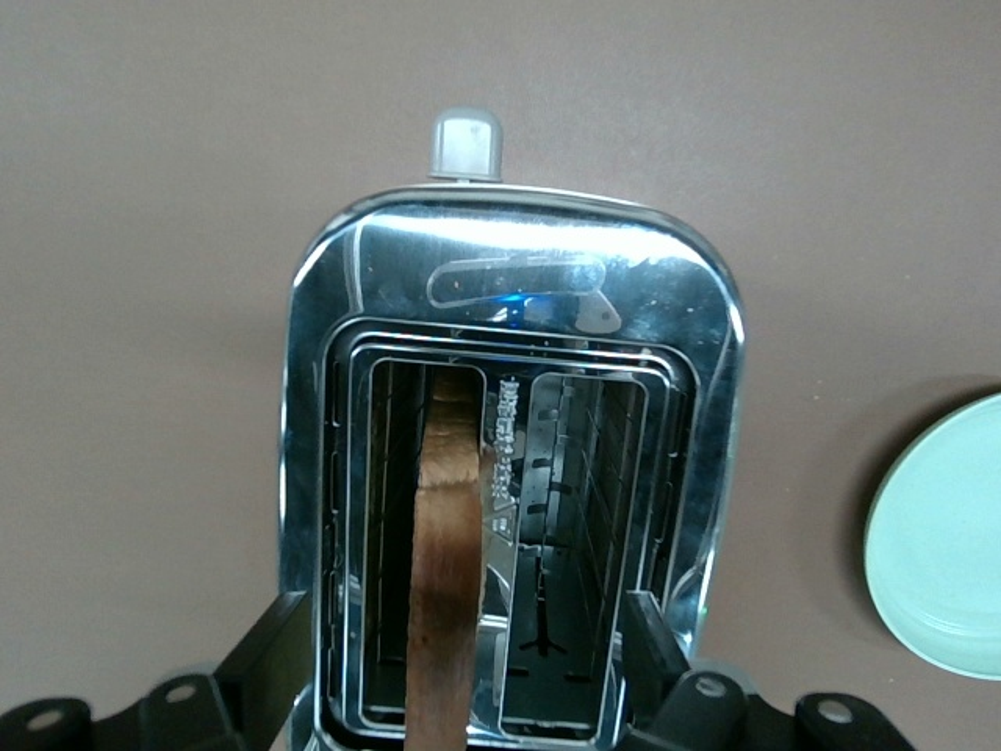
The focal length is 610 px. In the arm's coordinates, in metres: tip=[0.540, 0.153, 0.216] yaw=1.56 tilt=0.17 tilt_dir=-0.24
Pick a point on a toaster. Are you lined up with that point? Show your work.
Toaster: pixel (588, 312)
Going straight down, the gripper lands at: (467, 611)
Error right in the picture ≈ 0.035 m
Error up in the picture ≈ 0.075 m
Picture right, in the arm's axes = (cos(yaw), sin(yaw)) = (cos(1.56), sin(1.56)) = (0.011, 1.000)
Picture up, in the arm's axes = (-sin(yaw), cos(yaw)) = (-1.000, 0.011)
Move = error right × picture right + error up × picture up = 0.035 × (0.011, 1.000) + 0.075 × (-1.000, 0.011) = (-0.075, 0.036) m
Goal = tip + move = (0.540, 0.153) + (-0.075, 0.036) = (0.465, 0.189) m
Distance to move = √((-0.075)² + 0.036²) = 0.083 m
Lined up (within 0.02 m)? 0.083 ≥ 0.02, so no
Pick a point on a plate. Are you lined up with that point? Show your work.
Plate: pixel (932, 532)
Going straight down, the gripper lands at: (467, 611)
Error right in the picture ≈ 0.278 m
Error up in the picture ≈ -0.095 m (measured parallel to the ground, though from here the point appears above the landing spot)
Picture right, in the arm's axes = (cos(yaw), sin(yaw)) = (cos(1.56), sin(1.56)) = (0.011, 1.000)
Picture up, in the arm's axes = (-sin(yaw), cos(yaw)) = (-1.000, 0.011)
Move = error right × picture right + error up × picture up = 0.278 × (0.011, 1.000) + (-0.095) × (-1.000, 0.011) = (0.098, 0.277) m
Goal = tip + move = (0.540, 0.153) + (0.098, 0.277) = (0.638, 0.430) m
Distance to move = √(0.098² + 0.277²) = 0.294 m
Lined up (within 0.02 m)? 0.294 ≥ 0.02, so no
